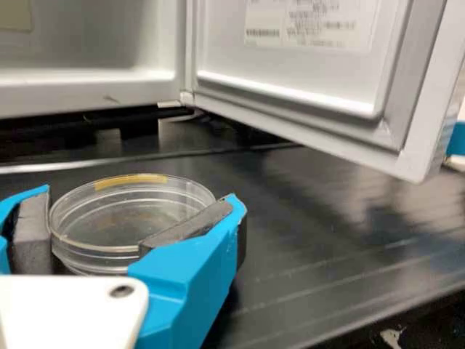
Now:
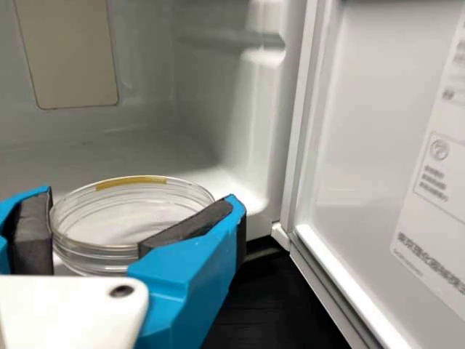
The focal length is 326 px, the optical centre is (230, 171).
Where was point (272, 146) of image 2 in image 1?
[176, 25]
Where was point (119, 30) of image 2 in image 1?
out of view
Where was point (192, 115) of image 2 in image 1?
[104, 35]
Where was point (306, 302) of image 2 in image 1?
[208, 137]
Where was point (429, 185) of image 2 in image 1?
out of view
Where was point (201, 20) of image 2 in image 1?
out of view
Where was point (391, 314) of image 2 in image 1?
[250, 80]
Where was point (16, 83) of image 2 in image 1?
out of view
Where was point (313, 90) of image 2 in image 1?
out of view
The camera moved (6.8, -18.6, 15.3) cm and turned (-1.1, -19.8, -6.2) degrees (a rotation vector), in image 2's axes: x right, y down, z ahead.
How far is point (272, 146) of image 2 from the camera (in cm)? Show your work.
Match in image 1: (176, 25)
Lens distortion: small
With the camera's turn undone = (176, 25) rotated by (1.1, 19.8, 6.2) degrees = (307, 17)
Disparity in y = 17 - 146 = -129 px
Pixels from centre = 17 - 171 = -154 px
Depth = (focal length * move down - pixels from centre * move ahead) / disparity = (326 * (-18.6) - (-154) * 15.3) / (-129) = (-6063.6 - (-2356.2)) / (-129) = -3707.4 / (-129) = 28.7 cm
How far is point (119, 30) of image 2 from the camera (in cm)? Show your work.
Match in image 1: out of view, so can't triangulate
Estimated depth: about 44.7 cm
